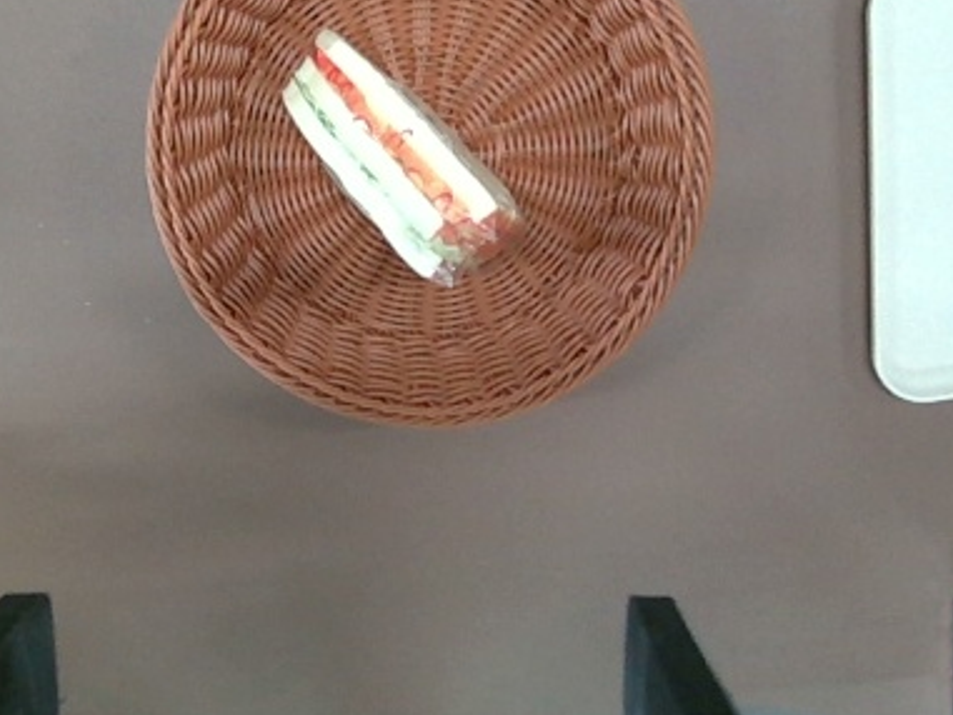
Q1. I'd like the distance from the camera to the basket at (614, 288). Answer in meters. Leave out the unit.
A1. 0.541

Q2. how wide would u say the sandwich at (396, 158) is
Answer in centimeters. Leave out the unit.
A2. 5.5

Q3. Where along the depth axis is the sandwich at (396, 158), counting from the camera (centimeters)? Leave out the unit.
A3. 46.2

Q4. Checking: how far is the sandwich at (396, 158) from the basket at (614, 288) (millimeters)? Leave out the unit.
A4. 155

